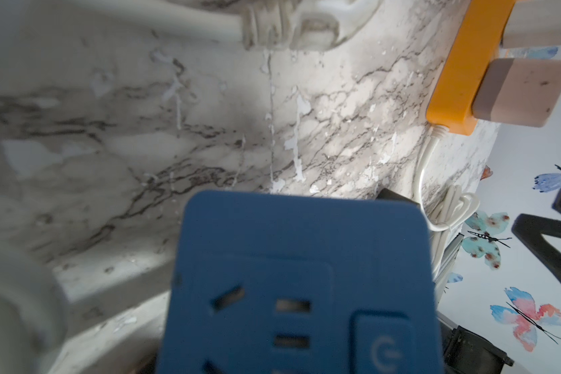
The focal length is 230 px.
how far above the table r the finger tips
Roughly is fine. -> The drop is 4cm.
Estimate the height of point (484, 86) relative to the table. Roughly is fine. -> Its height is 4cm.
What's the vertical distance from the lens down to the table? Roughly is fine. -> It's 9cm up.
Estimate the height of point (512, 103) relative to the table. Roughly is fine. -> It's 6cm up.
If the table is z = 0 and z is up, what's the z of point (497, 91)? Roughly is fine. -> Its height is 5cm.
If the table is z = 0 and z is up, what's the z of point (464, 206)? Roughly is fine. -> It's 3cm up.
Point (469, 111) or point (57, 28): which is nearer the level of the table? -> Point (57, 28) is lower.
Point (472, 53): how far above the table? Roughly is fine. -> Its height is 2cm.
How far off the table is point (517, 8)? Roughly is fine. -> Its height is 4cm.
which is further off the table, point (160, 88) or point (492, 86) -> It's point (492, 86).
